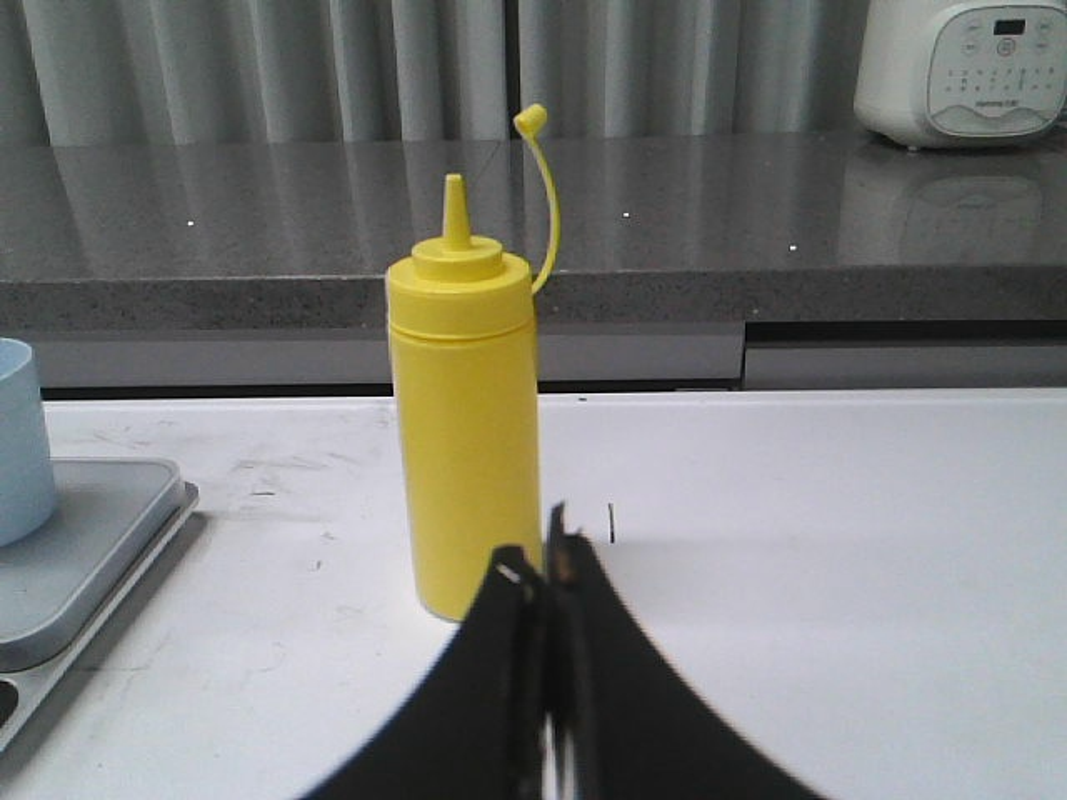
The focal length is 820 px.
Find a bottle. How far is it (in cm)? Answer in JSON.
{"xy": [464, 425], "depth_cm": 33.8}
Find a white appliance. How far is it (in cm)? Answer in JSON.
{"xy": [967, 69], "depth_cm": 82.1}
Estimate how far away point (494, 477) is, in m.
0.352
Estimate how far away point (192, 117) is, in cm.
114.1
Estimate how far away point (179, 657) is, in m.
0.370
